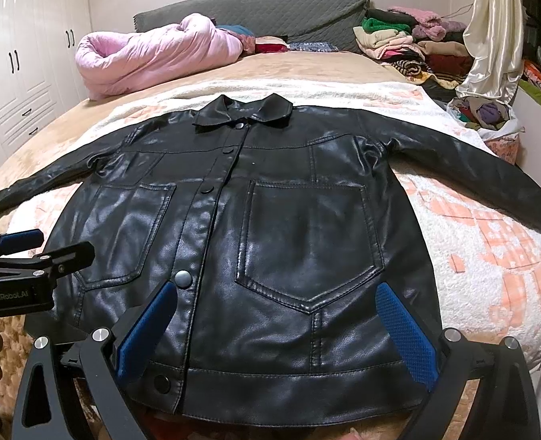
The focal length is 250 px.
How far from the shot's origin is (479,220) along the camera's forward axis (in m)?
0.231

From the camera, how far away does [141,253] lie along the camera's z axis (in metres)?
0.218

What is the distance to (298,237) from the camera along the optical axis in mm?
221

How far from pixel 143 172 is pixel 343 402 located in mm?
364

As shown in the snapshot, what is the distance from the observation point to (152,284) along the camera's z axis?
0.197m

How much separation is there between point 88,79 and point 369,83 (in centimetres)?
127.5

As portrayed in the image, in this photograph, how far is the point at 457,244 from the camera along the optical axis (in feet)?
0.685

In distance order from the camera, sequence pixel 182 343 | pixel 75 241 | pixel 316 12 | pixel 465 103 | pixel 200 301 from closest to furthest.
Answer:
pixel 182 343
pixel 200 301
pixel 75 241
pixel 465 103
pixel 316 12

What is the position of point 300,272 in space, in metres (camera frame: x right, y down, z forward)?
(0.025, 0.043, 0.197)

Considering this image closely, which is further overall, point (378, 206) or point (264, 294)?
point (378, 206)

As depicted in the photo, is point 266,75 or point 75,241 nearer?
point 75,241

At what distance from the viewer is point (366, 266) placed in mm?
190

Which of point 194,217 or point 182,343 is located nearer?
point 182,343

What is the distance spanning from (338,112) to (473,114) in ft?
4.409

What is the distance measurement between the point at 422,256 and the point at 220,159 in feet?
0.899

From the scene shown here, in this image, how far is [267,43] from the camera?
1.455 metres

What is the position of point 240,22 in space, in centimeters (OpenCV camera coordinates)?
(-27.4, -167.4, 156.5)

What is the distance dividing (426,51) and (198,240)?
1872 millimetres

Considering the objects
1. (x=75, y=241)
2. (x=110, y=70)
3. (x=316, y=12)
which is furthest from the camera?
(x=316, y=12)

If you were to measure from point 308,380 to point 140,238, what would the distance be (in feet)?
0.672

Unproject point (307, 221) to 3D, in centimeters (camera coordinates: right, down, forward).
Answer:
(3.6, 0.2, 23.3)

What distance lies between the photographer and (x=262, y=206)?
0.810ft

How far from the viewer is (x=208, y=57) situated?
1009 millimetres
